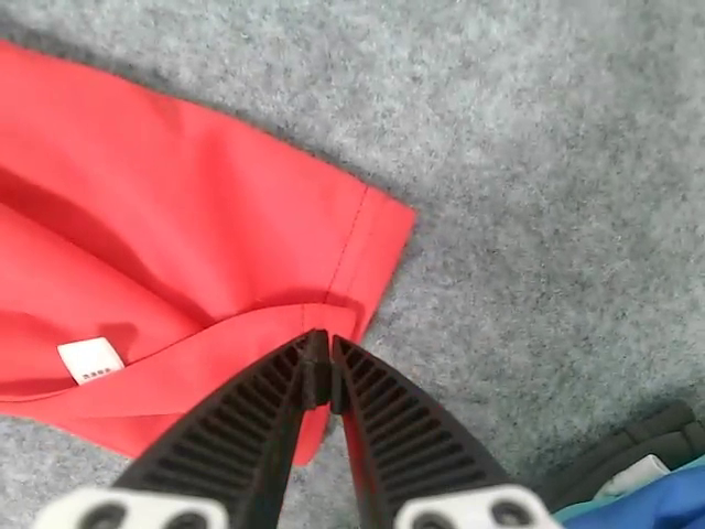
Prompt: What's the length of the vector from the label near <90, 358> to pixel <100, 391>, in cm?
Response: The actual distance between the label near <90, 358> and pixel <100, 391> is close to 1.1 cm.

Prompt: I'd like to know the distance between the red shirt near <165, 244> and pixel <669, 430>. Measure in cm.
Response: Straight-line distance, the red shirt near <165, 244> to pixel <669, 430>: 19.9 cm.

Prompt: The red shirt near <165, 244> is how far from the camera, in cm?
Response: The distance between the lens and the red shirt near <165, 244> is 15.5 cm.

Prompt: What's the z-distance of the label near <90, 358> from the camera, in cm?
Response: The label near <90, 358> is at a depth of 16.1 cm.

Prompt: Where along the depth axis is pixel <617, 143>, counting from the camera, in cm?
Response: Looking through the camera, pixel <617, 143> is about 17.6 cm away.

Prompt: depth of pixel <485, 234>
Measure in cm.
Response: From the lens, pixel <485, 234> is about 18.0 cm away.

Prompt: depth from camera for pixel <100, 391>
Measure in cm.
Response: In camera coordinates, pixel <100, 391> has a depth of 16.2 cm.

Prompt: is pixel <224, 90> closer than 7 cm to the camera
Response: nope

